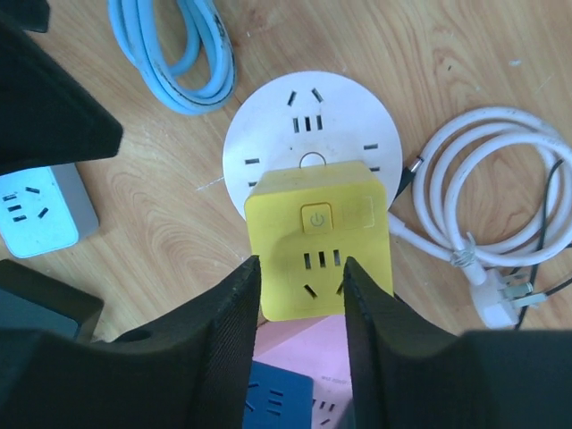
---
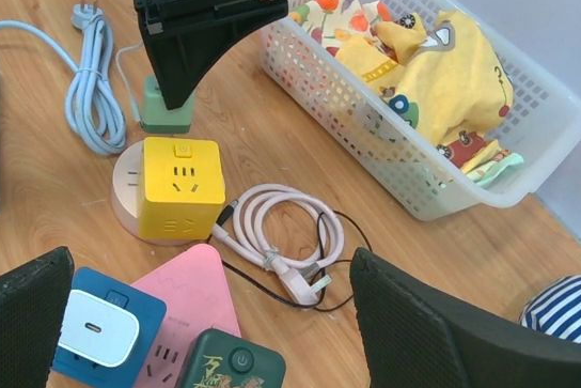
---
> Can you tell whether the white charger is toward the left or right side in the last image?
left
